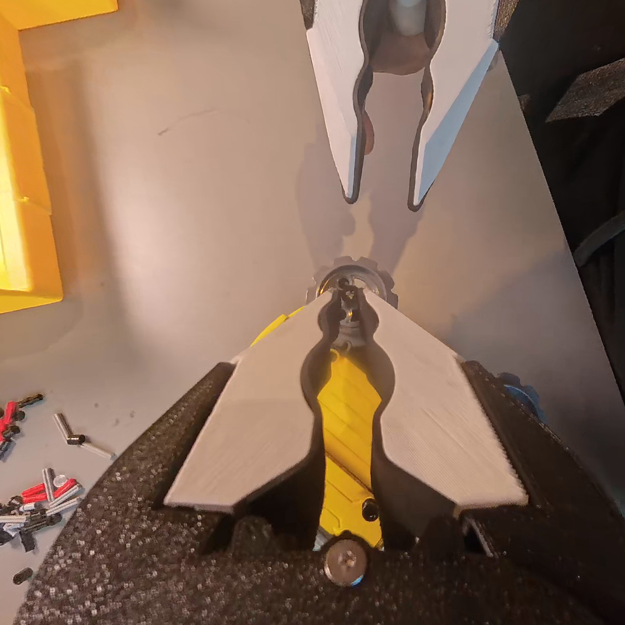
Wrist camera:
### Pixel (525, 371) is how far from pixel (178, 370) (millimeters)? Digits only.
265

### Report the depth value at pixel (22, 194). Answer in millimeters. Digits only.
264

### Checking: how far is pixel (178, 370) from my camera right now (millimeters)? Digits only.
290

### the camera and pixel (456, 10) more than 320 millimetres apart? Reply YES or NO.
NO

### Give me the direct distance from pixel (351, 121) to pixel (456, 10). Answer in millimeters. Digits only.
54

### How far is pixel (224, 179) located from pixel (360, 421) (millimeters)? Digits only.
224

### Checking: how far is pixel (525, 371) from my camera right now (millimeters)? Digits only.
260

